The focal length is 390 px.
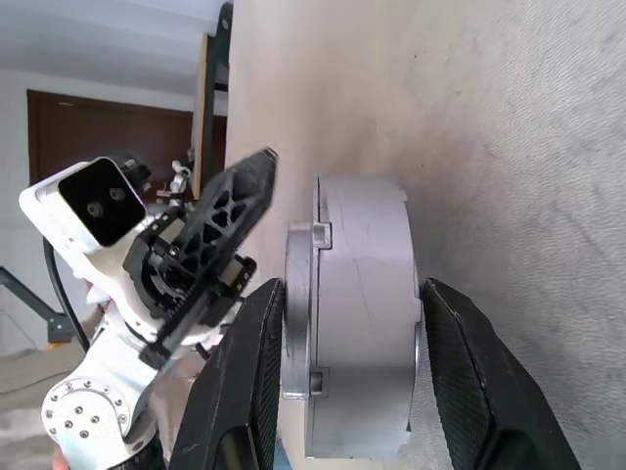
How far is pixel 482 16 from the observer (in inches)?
4.76

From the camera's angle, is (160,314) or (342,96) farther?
(342,96)

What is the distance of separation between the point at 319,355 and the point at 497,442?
0.04 m

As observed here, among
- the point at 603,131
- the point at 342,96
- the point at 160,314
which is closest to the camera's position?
the point at 603,131

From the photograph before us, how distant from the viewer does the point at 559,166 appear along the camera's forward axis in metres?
0.09

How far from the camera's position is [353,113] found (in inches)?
8.63

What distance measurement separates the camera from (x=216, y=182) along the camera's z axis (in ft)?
0.47

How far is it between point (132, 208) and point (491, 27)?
0.17 metres

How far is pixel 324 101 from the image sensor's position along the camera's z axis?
0.874 ft

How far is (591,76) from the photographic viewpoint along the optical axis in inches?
3.43

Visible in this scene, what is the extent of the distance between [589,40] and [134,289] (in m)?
0.19

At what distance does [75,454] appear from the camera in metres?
0.23

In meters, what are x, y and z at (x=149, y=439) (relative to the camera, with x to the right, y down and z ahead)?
(-0.106, 0.136, 0.255)

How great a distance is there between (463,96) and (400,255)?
0.07 metres

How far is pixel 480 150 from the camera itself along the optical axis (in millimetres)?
121

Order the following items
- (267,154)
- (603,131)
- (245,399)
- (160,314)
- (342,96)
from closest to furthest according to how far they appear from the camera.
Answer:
(245,399), (603,131), (267,154), (160,314), (342,96)

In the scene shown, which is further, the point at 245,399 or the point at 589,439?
the point at 589,439

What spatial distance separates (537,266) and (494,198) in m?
0.03

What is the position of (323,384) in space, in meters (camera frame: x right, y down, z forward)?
(0.003, 0.033, 0.086)

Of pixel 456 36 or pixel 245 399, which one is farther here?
pixel 456 36

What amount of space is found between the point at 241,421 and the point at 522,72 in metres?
0.11

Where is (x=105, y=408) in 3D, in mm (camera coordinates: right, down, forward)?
(-121, 104, 229)

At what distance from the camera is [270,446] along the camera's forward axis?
0.244 ft
